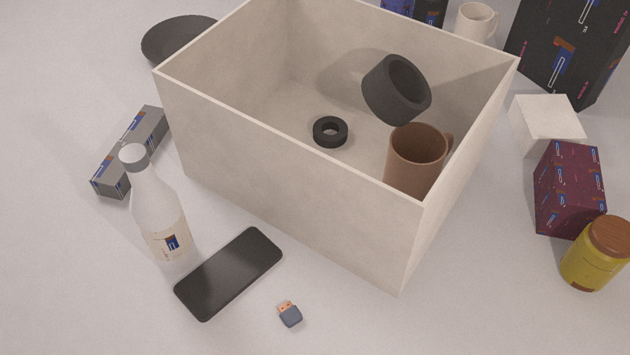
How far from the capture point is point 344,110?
916 mm

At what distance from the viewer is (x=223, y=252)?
28.41 inches

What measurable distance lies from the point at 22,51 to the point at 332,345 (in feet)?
2.917

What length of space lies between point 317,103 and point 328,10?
0.184 metres

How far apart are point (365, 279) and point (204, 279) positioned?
0.228 metres

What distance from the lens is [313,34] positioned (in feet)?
2.804

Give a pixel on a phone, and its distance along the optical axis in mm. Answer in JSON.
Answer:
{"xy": [227, 273], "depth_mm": 700}

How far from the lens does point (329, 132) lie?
0.882 m

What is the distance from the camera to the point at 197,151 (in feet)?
2.416

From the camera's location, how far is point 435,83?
774mm

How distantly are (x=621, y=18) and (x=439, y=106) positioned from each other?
31.1 cm

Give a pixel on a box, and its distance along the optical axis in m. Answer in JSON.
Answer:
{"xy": [543, 122], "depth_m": 0.830}

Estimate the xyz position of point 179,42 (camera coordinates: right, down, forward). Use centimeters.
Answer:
(-28.8, -28.7, 104.5)

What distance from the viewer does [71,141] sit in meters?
0.872

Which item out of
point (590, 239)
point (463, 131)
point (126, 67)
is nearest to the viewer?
point (590, 239)

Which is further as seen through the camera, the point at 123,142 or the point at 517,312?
the point at 123,142

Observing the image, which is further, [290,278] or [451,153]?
[451,153]

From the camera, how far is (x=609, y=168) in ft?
2.731

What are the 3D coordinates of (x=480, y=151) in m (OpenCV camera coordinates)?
(0.260, -0.041, 0.769)
